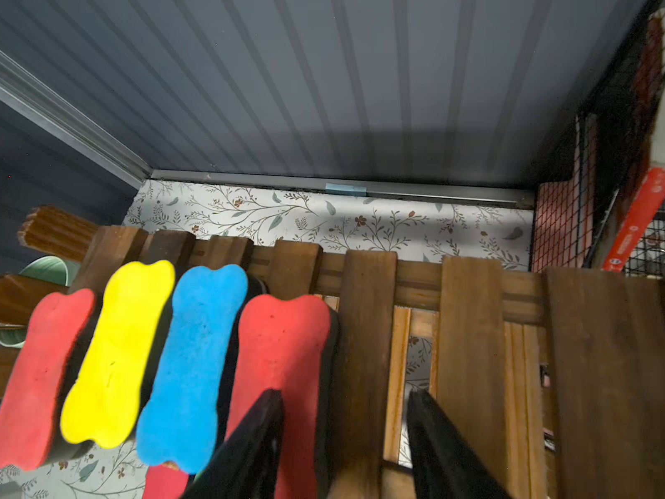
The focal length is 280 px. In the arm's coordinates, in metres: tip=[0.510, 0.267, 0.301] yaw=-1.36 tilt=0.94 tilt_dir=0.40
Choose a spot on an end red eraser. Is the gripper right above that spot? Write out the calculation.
End red eraser: pixel (280, 341)
Where the gripper would land: (357, 402)
Gap right in the image ≈ -0.026 m
Gap up in the image ≈ 0.019 m
Image right, in the arm's axes = (cos(yaw), sin(yaw)) = (cos(-1.36), sin(-1.36)) = (0.209, -0.978)
Image up, in the arm's axes = (-sin(yaw), cos(yaw)) = (0.978, 0.209)
Move = gap right * image right + gap up * image up = -0.026 * (0.209, -0.978) + 0.019 * (0.978, 0.209) = (0.013, 0.029) m
Goal = tip + move = (0.510, 0.267) + (0.013, 0.029) = (0.523, 0.296) m
Length of the move = sqrt(0.013^2 + 0.029^2) = 0.032 m
Lined up (within 0.02 m)? 0.032 >= 0.02, so no
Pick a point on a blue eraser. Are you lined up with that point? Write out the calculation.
Blue eraser: pixel (195, 359)
Where the gripper would land: (357, 402)
Gap right in the image ≈ -0.062 m
Gap up in the image ≈ 0.013 m
Image right, in the arm's axes = (cos(yaw), sin(yaw)) = (cos(-1.36), sin(-1.36)) = (0.209, -0.978)
Image up, in the arm's axes = (-sin(yaw), cos(yaw)) = (0.978, 0.209)
Move = gap right * image right + gap up * image up = -0.062 * (0.209, -0.978) + 0.013 * (0.978, 0.209) = (0.000, 0.063) m
Goal = tip + move = (0.510, 0.267) + (0.000, 0.063) = (0.510, 0.330) m
Length of the move = sqrt(0.000^2 + 0.063^2) = 0.063 m
Lined up (within 0.02 m)? 0.063 >= 0.02, so no
